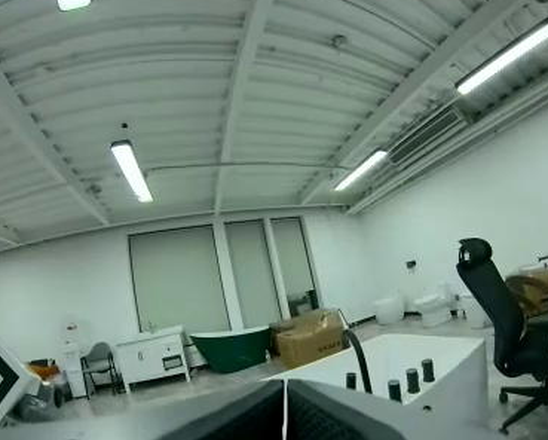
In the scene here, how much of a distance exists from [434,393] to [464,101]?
11.613 ft

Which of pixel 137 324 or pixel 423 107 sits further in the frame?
pixel 137 324

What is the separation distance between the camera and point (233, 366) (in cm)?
280.1

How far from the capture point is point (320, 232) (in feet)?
15.64

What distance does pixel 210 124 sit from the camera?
2446 mm

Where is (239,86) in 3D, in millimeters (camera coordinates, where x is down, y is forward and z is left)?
(-1145, 1857, 292)

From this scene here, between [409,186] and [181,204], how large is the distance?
4.17m

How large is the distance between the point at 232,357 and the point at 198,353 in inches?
28.44

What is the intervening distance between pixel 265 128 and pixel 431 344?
2691 millimetres

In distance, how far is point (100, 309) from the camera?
3028mm

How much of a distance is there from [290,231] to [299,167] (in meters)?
1.52

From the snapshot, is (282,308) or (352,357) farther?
(282,308)

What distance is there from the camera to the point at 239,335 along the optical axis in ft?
9.74

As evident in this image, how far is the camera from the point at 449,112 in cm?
239.9

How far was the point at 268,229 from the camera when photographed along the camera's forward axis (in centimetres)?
448.8

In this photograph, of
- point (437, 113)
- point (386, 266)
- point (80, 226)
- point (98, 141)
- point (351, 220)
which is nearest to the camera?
point (98, 141)

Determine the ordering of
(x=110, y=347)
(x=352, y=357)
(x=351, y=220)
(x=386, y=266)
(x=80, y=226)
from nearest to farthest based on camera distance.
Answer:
1. (x=352, y=357)
2. (x=110, y=347)
3. (x=80, y=226)
4. (x=386, y=266)
5. (x=351, y=220)

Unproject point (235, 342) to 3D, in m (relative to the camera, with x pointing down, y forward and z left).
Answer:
(1.753, 2.911, 0.583)

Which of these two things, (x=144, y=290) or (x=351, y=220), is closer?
(x=144, y=290)

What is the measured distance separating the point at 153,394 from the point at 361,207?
5059 mm

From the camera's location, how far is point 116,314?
309.9 cm

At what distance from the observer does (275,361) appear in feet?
9.49

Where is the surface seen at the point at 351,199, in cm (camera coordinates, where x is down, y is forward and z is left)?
(-49.3, 502.7, -174.9)
